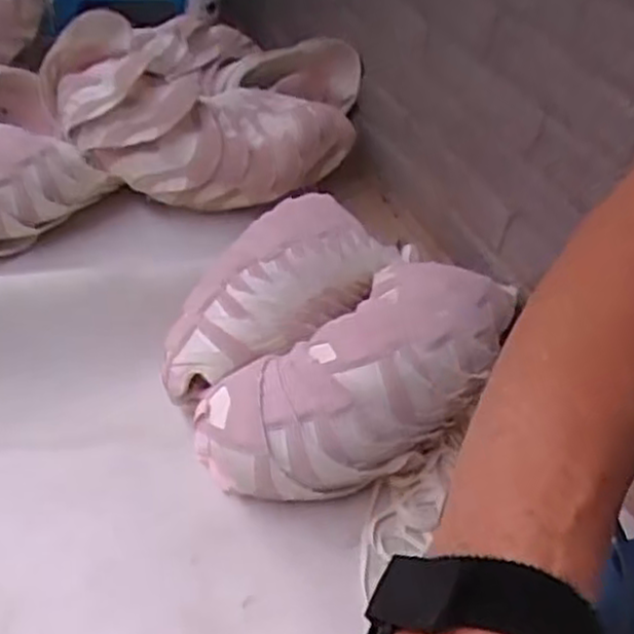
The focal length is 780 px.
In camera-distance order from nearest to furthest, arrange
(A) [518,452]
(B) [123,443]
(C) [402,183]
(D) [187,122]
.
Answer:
(A) [518,452] < (B) [123,443] < (D) [187,122] < (C) [402,183]

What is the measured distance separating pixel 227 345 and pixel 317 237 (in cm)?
16.7

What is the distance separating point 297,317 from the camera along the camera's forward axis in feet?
2.682

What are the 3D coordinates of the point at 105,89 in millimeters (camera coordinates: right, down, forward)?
(-280, -301, 1030)

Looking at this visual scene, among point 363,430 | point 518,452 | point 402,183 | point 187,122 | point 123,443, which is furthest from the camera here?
point 402,183

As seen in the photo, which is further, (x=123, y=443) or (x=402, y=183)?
(x=402, y=183)

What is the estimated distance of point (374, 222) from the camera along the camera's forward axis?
122.2 centimetres

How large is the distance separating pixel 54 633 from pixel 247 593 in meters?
0.163

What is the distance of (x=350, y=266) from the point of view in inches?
33.52

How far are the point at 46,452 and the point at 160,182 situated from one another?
0.422 metres

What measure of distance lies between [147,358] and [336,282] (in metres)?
0.226

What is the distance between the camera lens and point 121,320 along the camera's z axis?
877mm

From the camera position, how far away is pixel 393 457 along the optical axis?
732 millimetres

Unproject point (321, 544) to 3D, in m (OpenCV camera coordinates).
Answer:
(0.004, 0.215, 0.747)

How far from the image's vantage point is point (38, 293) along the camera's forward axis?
2.829 ft

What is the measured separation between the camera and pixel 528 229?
0.948m

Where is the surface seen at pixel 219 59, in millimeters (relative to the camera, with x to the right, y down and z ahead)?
(-152, -401, 1207)

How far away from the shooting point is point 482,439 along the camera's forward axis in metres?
0.254

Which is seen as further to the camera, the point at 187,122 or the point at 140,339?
the point at 187,122

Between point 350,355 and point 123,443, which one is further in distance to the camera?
point 123,443

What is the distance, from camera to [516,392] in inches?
10.19

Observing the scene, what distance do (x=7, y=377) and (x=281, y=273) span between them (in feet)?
1.004

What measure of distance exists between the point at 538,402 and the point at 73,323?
697 mm
